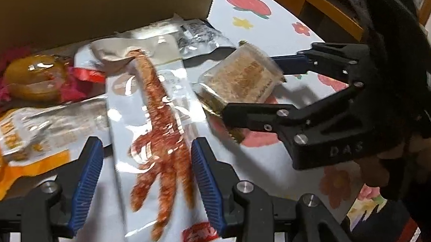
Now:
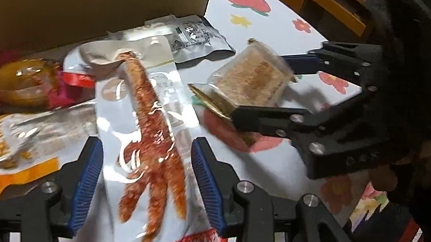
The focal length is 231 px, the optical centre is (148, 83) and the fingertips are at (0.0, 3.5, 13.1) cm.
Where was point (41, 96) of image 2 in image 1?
[53, 90]
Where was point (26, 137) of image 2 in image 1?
[38, 129]
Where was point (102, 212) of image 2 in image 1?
[113, 202]
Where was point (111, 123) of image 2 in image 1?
[122, 116]
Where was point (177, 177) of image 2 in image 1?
[186, 168]
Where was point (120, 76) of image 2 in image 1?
[130, 72]
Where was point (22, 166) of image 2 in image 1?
[33, 158]
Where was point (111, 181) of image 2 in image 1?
[123, 172]
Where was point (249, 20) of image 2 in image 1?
[250, 23]
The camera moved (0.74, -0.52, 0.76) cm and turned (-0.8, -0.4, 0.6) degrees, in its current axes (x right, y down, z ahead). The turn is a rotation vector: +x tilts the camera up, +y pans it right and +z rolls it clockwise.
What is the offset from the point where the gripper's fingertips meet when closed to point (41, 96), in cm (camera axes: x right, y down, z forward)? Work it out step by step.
Match in image 1: (53, 90)
Lens distortion: too large to triangulate
Depth ≈ 14.7 cm
Right of the camera ≈ -7.4 cm
Down from the camera ≈ 0.9 cm
From the fingertips = (right, down, depth) - fingertips = (-7.4, 0.9, 14.7) - (0.0, 3.5, 13.1) = (-7.4, -2.6, 1.6) cm
Would the fingertips close on that exact spot? no
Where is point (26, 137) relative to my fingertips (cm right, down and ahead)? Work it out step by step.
Match in image 1: (38, 129)
Lens distortion: too large to triangulate
Depth ≈ 12.8 cm
Right of the camera ≈ -7.7 cm
Down from the camera ≈ 3.4 cm
From the fingertips = (right, down, depth) - fingertips = (-7.7, 3.4, 12.8) - (0.0, 3.5, 13.1) = (-7.7, -0.1, -0.3) cm
Would the fingertips close on that exact spot? no
